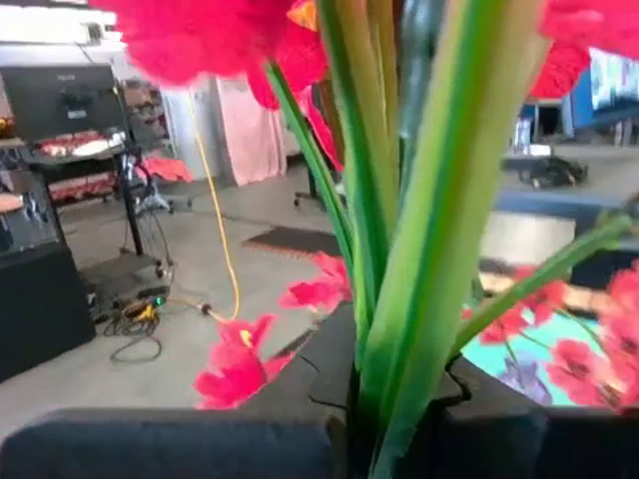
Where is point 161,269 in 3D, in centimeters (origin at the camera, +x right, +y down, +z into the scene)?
(-121.6, 23.2, 334.0)

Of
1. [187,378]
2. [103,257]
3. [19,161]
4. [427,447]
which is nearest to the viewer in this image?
[427,447]

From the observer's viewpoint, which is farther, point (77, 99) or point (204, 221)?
point (204, 221)

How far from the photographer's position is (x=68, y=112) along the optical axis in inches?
104.62

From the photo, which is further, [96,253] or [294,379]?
[96,253]

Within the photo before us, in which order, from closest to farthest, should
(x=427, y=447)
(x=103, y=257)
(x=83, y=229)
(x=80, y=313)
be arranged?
(x=427, y=447), (x=80, y=313), (x=103, y=257), (x=83, y=229)

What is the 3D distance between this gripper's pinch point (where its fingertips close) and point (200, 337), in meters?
2.483

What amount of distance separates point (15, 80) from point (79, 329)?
57.72 inches

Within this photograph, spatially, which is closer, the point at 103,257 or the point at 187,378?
the point at 187,378

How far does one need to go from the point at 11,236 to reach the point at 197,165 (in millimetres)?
2624

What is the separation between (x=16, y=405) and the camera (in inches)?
78.79

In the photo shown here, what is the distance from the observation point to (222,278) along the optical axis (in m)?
3.143

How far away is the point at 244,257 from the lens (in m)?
3.491

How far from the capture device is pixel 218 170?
5.010 m

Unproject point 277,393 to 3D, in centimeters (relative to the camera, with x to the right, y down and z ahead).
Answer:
(-0.6, 2.2, 6.2)

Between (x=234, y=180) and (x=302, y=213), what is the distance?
1208mm

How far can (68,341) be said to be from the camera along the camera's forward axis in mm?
2392

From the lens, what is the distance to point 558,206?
0.875m

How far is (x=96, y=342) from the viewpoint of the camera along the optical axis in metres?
2.477

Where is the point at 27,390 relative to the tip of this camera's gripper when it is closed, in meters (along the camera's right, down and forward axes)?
(-1.436, 0.717, 1.986)

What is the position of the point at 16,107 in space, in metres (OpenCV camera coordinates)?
(-1.747, -0.764, 2.495)

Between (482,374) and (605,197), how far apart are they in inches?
36.49

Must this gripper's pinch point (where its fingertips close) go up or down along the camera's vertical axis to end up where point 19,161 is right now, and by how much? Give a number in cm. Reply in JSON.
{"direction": "up", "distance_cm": 53.9}

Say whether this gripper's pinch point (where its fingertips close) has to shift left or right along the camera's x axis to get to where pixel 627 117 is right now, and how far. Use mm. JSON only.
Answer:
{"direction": "right", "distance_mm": 695}

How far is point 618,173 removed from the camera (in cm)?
93.1

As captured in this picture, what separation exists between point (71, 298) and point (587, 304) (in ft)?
8.102

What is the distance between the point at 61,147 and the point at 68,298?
99.6 centimetres
